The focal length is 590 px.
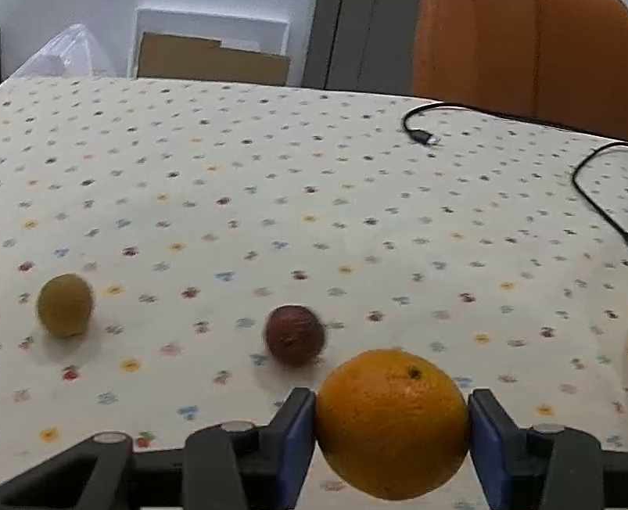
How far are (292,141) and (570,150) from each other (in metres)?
0.276

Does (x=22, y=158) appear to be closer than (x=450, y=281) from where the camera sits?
No

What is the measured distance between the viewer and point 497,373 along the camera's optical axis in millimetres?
254

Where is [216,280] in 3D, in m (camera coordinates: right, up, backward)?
(-0.048, -0.012, -0.285)

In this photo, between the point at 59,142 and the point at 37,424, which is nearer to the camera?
the point at 37,424

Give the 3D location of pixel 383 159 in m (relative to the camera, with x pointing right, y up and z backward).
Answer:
(0.051, 0.071, -0.426)

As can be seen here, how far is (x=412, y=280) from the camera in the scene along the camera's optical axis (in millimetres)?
306

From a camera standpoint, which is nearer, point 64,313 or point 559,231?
point 64,313

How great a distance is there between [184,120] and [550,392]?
1.091ft

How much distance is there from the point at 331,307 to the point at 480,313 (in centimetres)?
7.7

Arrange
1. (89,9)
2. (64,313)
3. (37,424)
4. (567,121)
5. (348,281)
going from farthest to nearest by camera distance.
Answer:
(89,9), (567,121), (348,281), (64,313), (37,424)

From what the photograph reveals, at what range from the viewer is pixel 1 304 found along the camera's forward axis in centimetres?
24.7

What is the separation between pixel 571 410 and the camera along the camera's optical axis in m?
0.235

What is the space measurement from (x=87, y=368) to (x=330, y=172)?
0.223m

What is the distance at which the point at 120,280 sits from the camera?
10.84 inches

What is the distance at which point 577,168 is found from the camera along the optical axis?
1.552 ft

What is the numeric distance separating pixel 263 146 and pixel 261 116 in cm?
5.7

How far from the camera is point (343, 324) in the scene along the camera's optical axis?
0.271 metres

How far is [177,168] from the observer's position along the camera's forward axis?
375 millimetres

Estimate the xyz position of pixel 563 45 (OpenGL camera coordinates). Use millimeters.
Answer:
(331, 289, -705)

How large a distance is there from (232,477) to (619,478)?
0.217ft

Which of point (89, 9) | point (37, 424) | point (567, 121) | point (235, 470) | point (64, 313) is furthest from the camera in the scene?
point (89, 9)

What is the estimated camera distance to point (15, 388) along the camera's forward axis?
211 mm
